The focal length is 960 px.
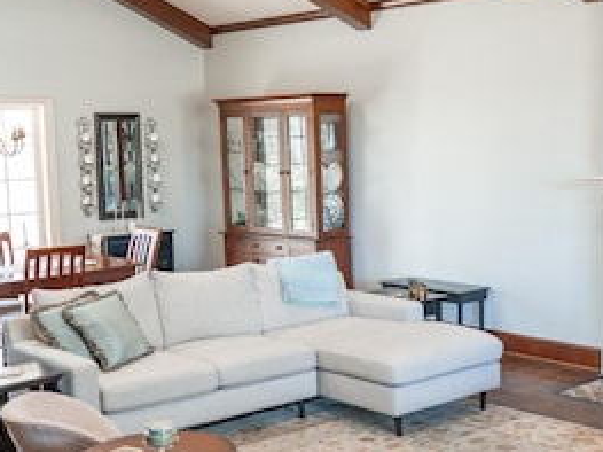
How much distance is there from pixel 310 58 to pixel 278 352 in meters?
4.09

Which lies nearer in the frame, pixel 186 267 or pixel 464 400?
pixel 464 400

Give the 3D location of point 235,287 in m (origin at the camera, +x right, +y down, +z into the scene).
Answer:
(-0.43, 0.41, 6.51)

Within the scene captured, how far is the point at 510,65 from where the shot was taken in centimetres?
730

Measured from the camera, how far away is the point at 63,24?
31.6 feet

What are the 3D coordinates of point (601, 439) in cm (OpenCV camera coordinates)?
(174, 124, 537)

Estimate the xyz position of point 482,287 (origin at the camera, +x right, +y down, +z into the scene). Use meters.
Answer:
(1.45, 0.50, 7.55)

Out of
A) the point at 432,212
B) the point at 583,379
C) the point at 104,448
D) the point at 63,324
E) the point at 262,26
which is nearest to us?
the point at 104,448

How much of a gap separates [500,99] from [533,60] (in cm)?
43

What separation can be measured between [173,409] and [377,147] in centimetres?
381

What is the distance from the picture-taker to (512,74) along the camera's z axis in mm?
7287

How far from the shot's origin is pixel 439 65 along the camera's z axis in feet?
25.9

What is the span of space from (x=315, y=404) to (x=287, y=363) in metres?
0.57

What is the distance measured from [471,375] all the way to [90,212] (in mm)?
5151

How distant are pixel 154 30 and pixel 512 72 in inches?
173

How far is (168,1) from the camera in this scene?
10106 millimetres

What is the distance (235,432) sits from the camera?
5924mm

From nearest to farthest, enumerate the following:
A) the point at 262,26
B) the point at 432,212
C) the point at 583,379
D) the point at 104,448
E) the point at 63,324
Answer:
1. the point at 104,448
2. the point at 63,324
3. the point at 583,379
4. the point at 432,212
5. the point at 262,26

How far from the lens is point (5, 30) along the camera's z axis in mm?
9295

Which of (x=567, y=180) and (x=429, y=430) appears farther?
(x=567, y=180)

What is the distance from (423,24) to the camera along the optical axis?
801 centimetres

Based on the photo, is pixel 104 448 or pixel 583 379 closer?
pixel 104 448

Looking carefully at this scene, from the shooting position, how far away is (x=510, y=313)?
7.49 metres
